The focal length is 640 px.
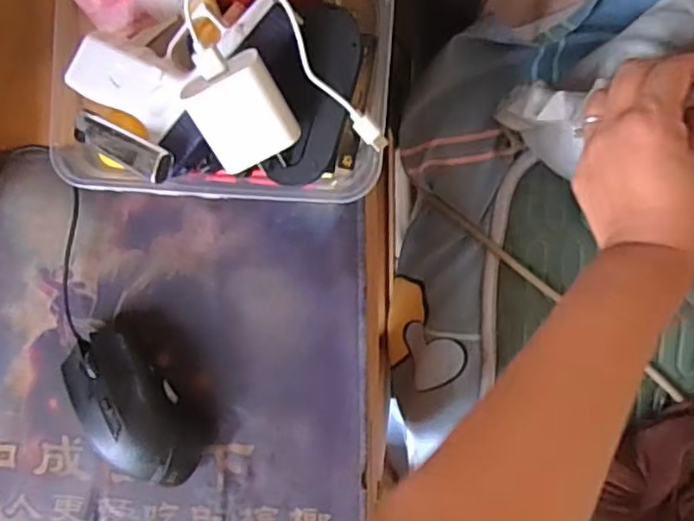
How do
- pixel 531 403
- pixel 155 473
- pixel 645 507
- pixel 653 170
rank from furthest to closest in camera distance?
pixel 645 507 → pixel 155 473 → pixel 653 170 → pixel 531 403

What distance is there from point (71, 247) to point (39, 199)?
44mm

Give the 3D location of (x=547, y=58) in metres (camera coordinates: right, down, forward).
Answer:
(0.172, -0.174, 0.564)

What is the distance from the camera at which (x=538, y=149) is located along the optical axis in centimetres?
56.7

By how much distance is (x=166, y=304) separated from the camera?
439 mm

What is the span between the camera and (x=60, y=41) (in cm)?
39.8

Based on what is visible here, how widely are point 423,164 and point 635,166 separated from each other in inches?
9.90

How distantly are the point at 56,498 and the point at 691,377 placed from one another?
1.763ft

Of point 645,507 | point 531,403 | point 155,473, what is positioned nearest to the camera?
point 531,403

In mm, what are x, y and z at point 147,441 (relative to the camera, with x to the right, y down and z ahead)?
(-132, 118, 409)

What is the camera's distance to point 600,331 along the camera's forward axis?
1.081 feet

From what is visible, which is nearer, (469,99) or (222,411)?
(222,411)

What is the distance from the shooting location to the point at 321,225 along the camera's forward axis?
42.3 cm

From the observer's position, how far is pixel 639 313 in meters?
0.34

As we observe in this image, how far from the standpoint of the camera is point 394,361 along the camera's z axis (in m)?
0.65

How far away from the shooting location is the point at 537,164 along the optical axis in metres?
0.57

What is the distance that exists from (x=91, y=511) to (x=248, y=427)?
0.14 meters

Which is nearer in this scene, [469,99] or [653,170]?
[653,170]

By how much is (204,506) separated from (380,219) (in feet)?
1.13

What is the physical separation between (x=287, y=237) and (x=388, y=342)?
260mm

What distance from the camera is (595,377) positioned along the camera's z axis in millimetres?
318

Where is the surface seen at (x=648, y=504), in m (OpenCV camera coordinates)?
(0.256, 0.208, 0.554)

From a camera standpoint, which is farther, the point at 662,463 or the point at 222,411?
the point at 662,463
